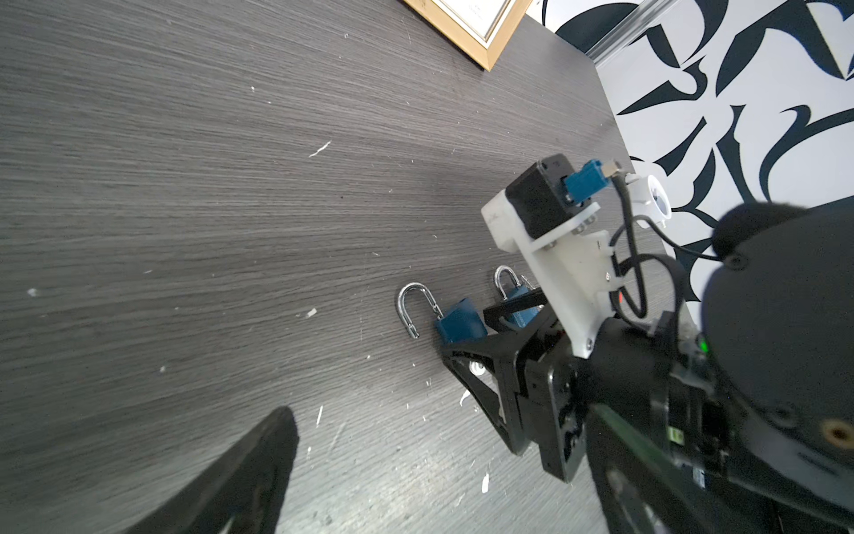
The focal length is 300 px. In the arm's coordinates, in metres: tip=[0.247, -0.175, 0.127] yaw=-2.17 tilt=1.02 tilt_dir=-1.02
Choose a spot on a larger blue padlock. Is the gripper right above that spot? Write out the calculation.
Larger blue padlock: at (461, 325)
Where the gripper would land: (328, 415)
Gap right in the picture: about 0.088 m
Gap up in the picture: about 0.058 m
Picture right, in the arm's axes = (cos(yaw), sin(yaw)) = (cos(-2.17), sin(-2.17)) = (-0.564, -0.826)
Picture up, in the arm's axes = (-sin(yaw), cos(yaw)) = (0.826, -0.564)
Move = gap right * picture right + gap up * picture up = 0.088 * (-0.564, -0.826) + 0.058 * (0.826, -0.564) = (-0.002, -0.105) m
Target = tip + move = (0.247, -0.175) + (-0.002, -0.105) = (0.245, -0.280) m
Length of the move = sqrt((-0.002)^2 + (-0.105)^2) = 0.105 m
Lined up (within 0.02 m)? 0.105 >= 0.02, so no
